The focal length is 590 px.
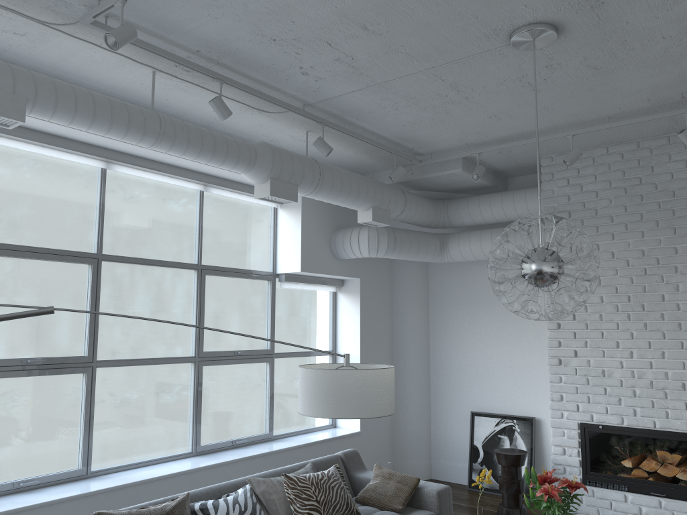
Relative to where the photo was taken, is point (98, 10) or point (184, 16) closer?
point (98, 10)

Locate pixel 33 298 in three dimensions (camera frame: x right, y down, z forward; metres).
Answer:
(-9.59, 1.26, 18.43)

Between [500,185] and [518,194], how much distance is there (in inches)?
18.2

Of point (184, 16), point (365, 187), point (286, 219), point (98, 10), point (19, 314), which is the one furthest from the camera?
point (286, 219)

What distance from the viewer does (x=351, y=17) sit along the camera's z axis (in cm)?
306

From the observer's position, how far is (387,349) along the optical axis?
6593mm

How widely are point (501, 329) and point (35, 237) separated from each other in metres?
17.6

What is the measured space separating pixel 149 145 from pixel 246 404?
23080mm

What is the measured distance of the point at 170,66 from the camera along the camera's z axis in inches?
143

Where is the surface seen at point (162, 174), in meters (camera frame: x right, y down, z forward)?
(-1.45, -0.66, 4.76)

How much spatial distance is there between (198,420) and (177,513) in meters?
1.79

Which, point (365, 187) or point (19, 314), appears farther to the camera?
point (365, 187)

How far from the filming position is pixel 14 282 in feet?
60.7

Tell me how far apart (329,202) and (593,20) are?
8.23 ft

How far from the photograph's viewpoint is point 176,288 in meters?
23.5

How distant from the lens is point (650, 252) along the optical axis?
15.9ft

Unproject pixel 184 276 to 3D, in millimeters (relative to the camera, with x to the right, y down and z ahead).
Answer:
(-6278, 753, 23443)

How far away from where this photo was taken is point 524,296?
3.25 meters

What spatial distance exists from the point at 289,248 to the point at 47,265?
16.7 m

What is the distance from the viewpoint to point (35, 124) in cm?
382

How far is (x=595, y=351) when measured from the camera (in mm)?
5048

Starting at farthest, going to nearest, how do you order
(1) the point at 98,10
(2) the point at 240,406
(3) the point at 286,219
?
(2) the point at 240,406 > (3) the point at 286,219 > (1) the point at 98,10
